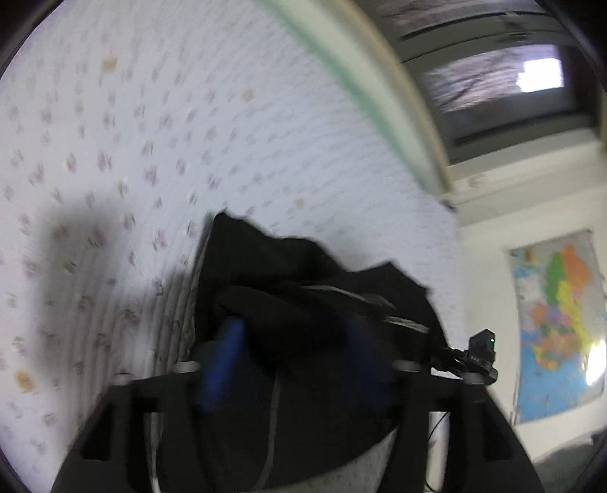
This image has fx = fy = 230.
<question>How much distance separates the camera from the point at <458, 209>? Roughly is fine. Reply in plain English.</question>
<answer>It's about 934 mm away.</answer>
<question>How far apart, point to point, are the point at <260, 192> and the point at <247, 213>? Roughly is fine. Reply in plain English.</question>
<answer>It comes to 41 mm.</answer>
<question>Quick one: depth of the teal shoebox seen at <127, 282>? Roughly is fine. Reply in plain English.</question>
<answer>I can't spot any teal shoebox.</answer>
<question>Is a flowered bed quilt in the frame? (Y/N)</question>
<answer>Y</answer>
